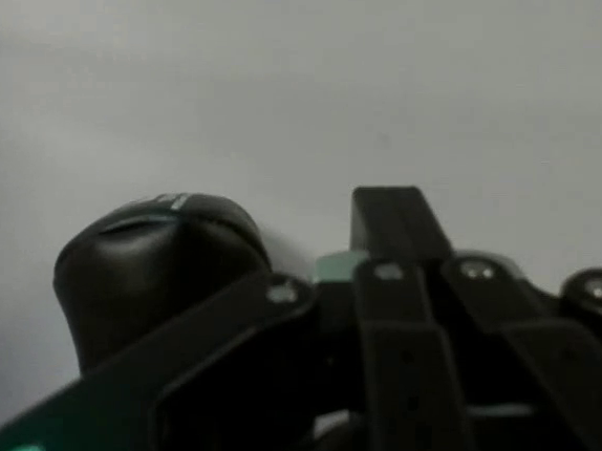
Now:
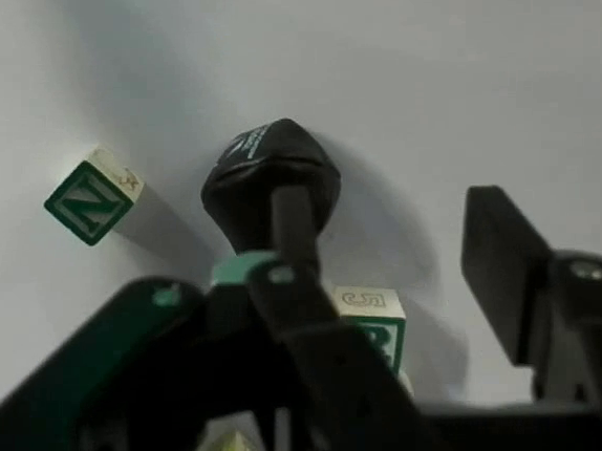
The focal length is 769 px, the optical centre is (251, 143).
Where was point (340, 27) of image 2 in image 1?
[218, 105]
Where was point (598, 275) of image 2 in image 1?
on the gripper
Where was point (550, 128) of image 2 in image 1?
[510, 246]
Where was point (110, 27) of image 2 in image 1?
out of view
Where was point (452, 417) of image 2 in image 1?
on the gripper
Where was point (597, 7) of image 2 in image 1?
[548, 82]
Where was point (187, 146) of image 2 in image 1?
out of view
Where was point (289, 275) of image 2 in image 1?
on the gripper
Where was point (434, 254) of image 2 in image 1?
hidden
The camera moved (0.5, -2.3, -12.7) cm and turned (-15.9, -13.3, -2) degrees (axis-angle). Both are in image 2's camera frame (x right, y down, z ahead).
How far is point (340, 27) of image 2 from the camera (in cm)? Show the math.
In image 1: (218, 105)
Lens distortion: small
With the camera's turn undone = (218, 105) rotated by (15.9, 13.3, 2) degrees = (408, -119)
Disparity in y = -119 - 27 = -146 px
Pixels from centre = -119 - 143 = -262 px
Depth = (focal length * move down - pixels from centre * move ahead) / disparity = (769 * (-2.3) - (-262) * (-12.7)) / (-146) = (-1768.7 - 3327.4) / (-146) = -5096.1 / (-146) = 34.9 cm
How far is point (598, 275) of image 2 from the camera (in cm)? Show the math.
In image 1: it moves with the camera, so can't triangulate
Depth: about 12.5 cm
